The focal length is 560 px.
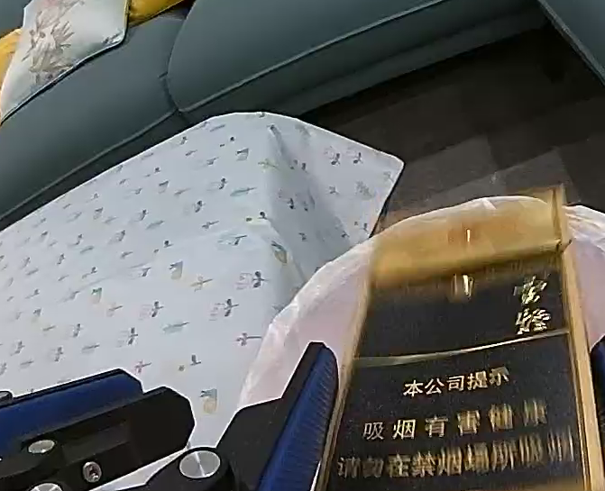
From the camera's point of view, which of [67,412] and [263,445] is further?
[67,412]

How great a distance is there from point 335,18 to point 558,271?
0.871 metres

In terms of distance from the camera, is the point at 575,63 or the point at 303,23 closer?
the point at 303,23

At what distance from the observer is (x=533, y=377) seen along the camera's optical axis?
9.5 cm

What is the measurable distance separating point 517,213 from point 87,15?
49.81 inches

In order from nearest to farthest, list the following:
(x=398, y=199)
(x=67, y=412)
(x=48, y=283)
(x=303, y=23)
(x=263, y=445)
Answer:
1. (x=263, y=445)
2. (x=67, y=412)
3. (x=48, y=283)
4. (x=303, y=23)
5. (x=398, y=199)

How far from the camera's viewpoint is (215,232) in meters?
0.456

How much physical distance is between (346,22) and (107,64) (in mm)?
523

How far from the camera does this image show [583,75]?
100.7 cm

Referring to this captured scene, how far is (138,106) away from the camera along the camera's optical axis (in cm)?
100.0

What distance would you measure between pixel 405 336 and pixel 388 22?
87.0cm

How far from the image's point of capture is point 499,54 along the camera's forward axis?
3.819 feet

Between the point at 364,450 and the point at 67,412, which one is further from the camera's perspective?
the point at 67,412

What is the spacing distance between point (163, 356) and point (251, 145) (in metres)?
0.220

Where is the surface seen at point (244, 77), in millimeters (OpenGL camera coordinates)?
(-110, 285, -945)

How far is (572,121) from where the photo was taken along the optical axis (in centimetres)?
94.9

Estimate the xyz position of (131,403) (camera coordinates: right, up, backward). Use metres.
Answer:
(-0.046, -0.040, -0.138)

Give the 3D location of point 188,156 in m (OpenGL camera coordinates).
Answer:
(-0.120, 0.088, -0.566)

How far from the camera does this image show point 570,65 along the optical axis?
1042mm

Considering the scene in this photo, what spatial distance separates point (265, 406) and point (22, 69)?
135.2 centimetres

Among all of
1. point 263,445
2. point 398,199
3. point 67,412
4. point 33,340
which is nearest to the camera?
point 263,445

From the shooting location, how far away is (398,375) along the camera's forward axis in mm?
108

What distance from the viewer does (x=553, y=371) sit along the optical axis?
9.4 cm
